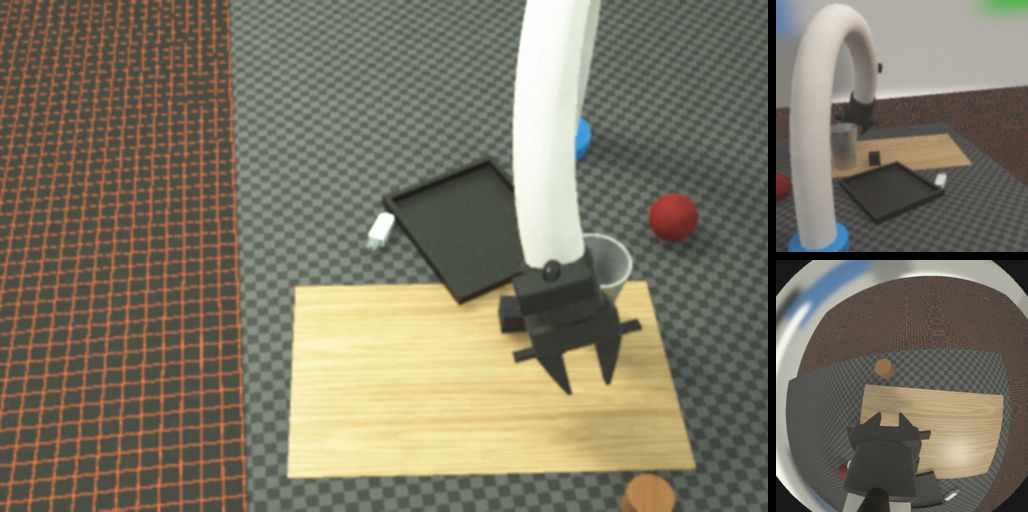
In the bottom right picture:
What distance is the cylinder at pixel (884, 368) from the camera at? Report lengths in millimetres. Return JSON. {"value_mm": 223}
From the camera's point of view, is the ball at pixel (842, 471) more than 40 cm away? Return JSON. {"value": false}
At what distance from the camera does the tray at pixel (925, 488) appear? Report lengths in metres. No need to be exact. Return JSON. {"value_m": 0.15}
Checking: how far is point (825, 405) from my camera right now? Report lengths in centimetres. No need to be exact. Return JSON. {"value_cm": 29}
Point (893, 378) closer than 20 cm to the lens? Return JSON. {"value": false}
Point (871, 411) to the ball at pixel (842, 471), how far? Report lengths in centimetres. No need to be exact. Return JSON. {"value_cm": 24}
